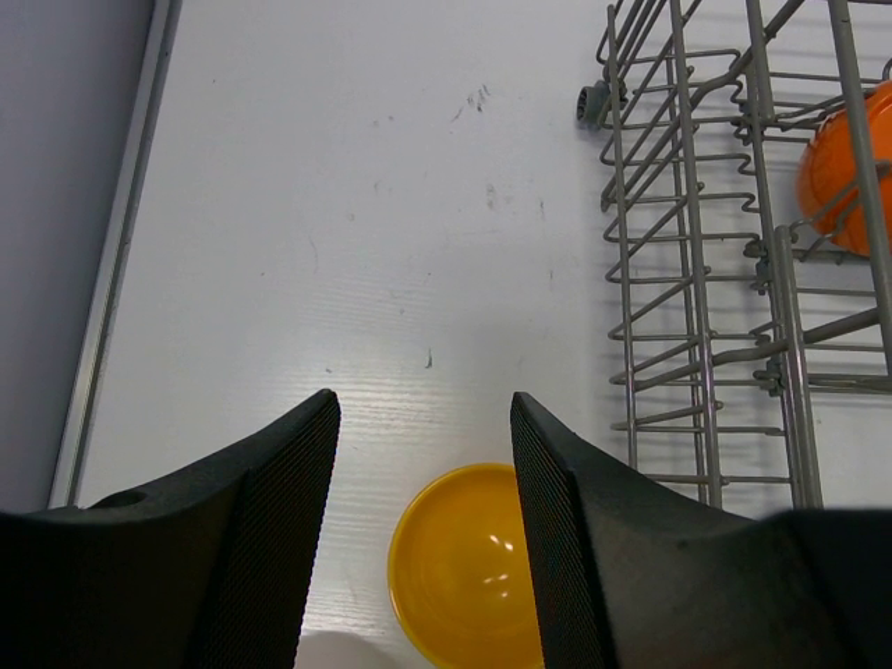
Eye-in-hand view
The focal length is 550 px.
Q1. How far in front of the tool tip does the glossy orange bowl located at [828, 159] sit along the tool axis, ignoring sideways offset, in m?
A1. About 0.227 m

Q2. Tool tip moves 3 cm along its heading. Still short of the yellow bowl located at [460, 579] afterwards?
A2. No

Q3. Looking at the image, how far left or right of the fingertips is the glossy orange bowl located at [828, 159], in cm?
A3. 24.7 cm to the right

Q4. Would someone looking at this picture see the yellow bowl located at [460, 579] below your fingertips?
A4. Yes

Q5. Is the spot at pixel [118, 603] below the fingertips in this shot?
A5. Yes

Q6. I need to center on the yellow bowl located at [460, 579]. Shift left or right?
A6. Right

